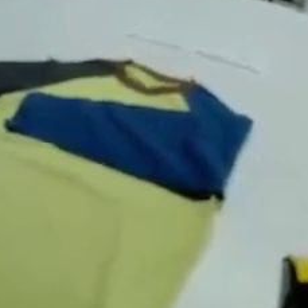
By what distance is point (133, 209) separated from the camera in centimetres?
27.5

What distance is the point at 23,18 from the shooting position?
67.0 cm

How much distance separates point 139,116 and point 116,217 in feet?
0.507

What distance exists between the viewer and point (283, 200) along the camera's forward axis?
289 mm

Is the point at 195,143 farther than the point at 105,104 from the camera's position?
No

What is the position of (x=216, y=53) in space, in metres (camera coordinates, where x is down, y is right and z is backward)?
(-0.195, 0.127, -0.526)

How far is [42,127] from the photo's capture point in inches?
13.69

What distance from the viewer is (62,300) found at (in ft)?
0.667

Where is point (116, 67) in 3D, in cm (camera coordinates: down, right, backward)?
(-14.5, -6.2, -45.9)

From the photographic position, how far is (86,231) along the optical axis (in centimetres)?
25.2

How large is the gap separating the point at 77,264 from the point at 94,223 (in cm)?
4.5

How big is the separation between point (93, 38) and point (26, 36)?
0.169 metres

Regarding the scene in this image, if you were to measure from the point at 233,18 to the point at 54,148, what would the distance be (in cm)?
63.1

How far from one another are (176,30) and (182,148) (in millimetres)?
388

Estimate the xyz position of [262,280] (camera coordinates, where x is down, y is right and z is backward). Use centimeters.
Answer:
(11.5, 10.1, -22.6)

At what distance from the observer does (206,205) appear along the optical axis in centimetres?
28.2

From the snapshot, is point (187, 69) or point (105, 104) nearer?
point (105, 104)

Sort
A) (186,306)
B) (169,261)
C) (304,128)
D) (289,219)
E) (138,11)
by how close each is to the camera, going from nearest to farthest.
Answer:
1. (186,306)
2. (169,261)
3. (289,219)
4. (304,128)
5. (138,11)

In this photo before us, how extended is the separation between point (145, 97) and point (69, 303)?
0.293 m

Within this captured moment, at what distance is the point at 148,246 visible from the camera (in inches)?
9.69

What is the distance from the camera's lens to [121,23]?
2.053 feet

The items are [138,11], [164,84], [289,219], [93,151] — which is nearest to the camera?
[289,219]

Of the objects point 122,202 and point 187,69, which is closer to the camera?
point 122,202
